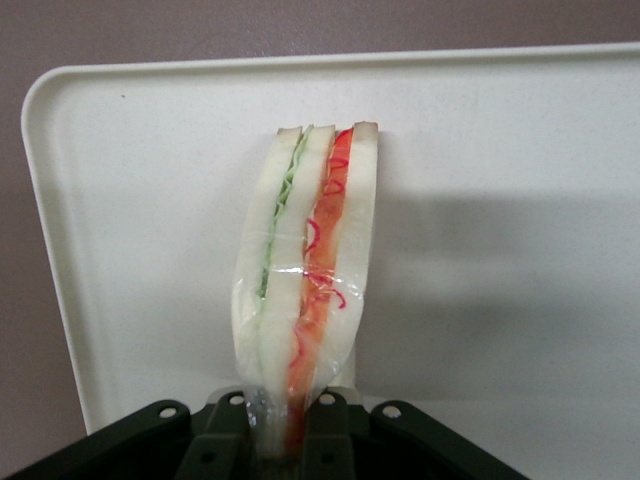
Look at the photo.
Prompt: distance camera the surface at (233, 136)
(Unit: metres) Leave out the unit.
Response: 0.201

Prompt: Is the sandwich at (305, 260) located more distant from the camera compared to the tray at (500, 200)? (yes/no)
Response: no

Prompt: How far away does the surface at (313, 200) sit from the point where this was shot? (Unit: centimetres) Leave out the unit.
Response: 15.8

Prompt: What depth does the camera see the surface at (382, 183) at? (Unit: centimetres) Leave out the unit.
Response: 19.8

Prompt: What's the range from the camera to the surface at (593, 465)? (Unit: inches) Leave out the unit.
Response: 8.9

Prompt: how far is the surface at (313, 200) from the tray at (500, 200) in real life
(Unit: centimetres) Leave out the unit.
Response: 9.8

